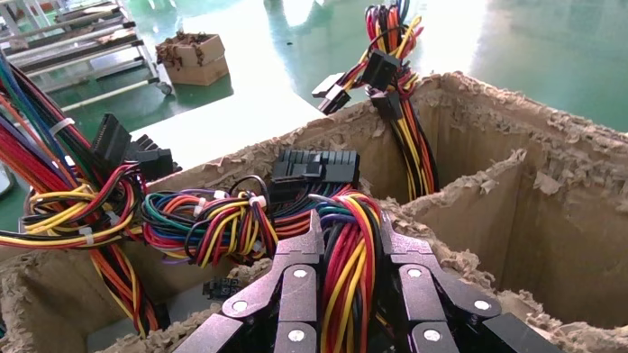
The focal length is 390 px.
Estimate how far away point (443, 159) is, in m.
0.291
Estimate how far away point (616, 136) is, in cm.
19.0
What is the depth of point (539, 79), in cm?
243.9
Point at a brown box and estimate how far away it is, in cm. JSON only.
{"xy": [190, 53], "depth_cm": 267.6}
